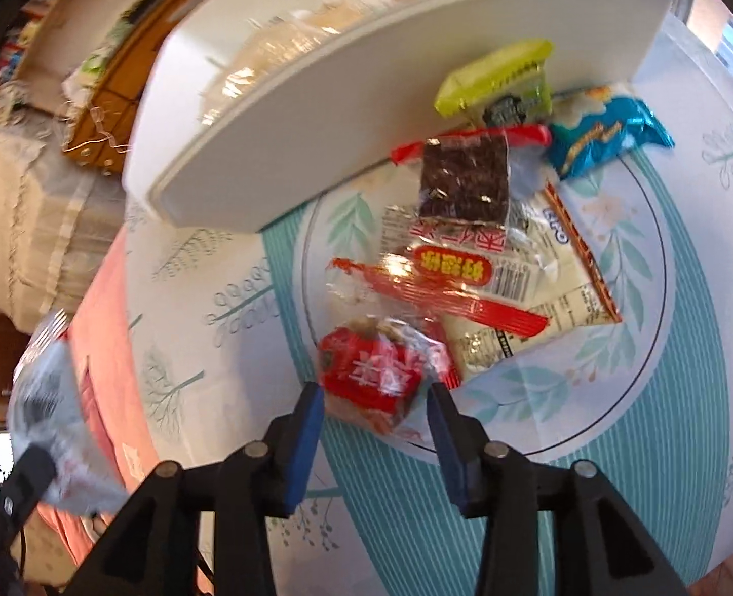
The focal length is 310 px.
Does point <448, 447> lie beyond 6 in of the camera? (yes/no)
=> no
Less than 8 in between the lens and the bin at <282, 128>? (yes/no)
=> yes
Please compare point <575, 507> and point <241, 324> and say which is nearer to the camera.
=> point <575, 507>
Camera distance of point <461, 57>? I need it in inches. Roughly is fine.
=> 4 in
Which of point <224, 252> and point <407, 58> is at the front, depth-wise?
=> point <407, 58>
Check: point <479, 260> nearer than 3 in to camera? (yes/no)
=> no
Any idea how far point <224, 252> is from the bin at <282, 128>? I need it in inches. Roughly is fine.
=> 3 in
